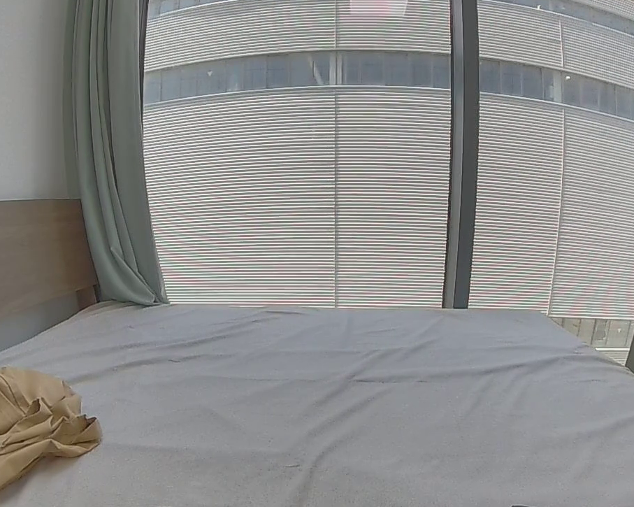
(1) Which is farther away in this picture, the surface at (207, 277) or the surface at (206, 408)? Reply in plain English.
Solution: That's the surface at (207, 277).
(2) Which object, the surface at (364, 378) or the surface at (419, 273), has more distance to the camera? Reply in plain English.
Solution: The surface at (419, 273) is the more distant one.
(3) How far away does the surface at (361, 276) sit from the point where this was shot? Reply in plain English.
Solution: About 158 cm.
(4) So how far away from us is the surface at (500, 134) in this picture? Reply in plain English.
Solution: The camera is 138 cm from the surface at (500, 134).
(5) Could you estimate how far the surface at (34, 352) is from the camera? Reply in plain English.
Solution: Roughly 92 cm.
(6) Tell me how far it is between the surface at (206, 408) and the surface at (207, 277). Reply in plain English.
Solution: Estimated: 100 cm.
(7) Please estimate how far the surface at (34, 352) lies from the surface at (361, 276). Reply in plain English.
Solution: Looks like 126 cm.
